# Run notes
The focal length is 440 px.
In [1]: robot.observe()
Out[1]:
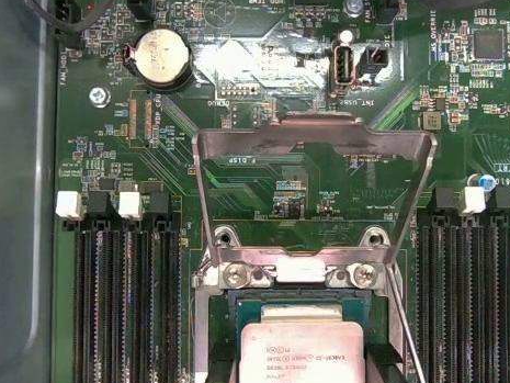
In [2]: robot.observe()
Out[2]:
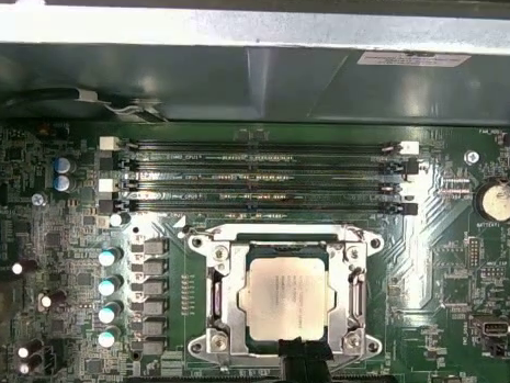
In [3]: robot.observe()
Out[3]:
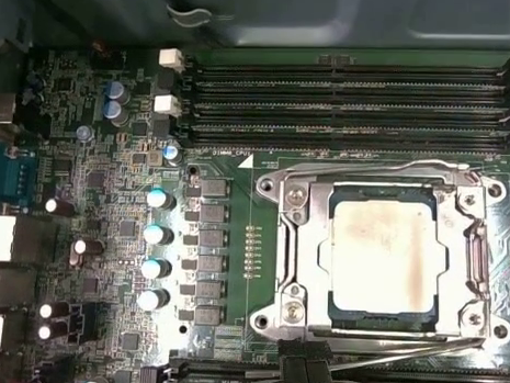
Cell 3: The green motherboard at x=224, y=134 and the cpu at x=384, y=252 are eight centimetres apart.
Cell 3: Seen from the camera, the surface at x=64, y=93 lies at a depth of twenty centimetres.
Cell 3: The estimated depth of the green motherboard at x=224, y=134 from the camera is nineteen centimetres.
